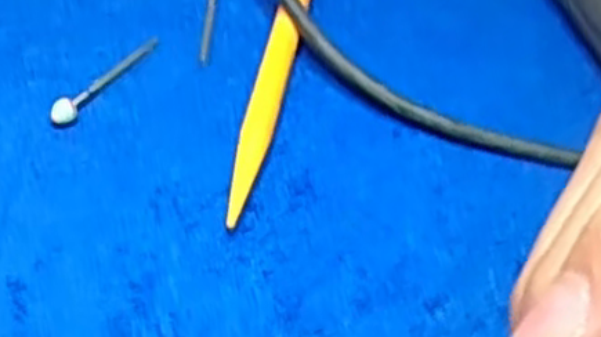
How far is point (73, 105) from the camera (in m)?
0.279
